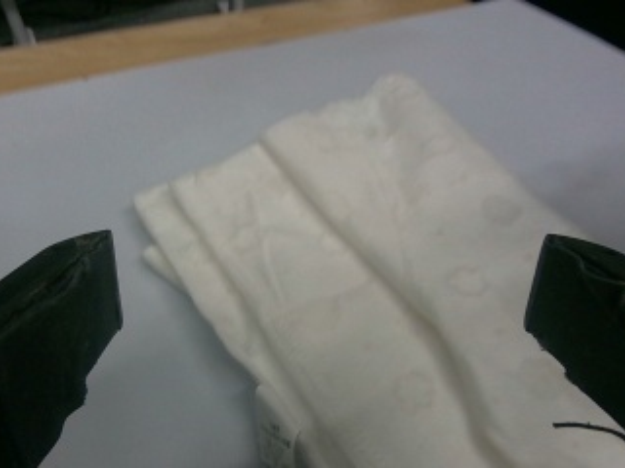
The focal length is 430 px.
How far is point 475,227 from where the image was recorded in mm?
179

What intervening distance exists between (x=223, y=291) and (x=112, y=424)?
0.186 ft

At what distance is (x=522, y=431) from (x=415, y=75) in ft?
0.795

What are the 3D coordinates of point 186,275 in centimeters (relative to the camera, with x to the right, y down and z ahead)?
(-4.8, 1.6, 15.9)

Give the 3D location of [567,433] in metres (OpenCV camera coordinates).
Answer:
(0.081, 0.064, 0.139)

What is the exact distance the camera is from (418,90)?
0.235m

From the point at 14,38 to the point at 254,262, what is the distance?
157.8 cm

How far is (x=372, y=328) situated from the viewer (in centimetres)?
15.5

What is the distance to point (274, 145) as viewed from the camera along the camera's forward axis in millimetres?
199

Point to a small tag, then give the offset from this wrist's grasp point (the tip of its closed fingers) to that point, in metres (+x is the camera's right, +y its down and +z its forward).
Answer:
(274, 431), offset (-0.013, 0.052, 0.013)

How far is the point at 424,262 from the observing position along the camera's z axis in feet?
0.553

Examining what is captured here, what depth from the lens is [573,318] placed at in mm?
78

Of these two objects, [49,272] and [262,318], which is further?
[262,318]

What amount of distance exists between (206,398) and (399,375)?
66mm

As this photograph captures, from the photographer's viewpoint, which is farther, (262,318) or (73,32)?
(73,32)

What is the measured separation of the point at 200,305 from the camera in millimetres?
152

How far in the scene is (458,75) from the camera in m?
0.313

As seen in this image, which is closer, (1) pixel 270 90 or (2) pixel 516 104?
(1) pixel 270 90
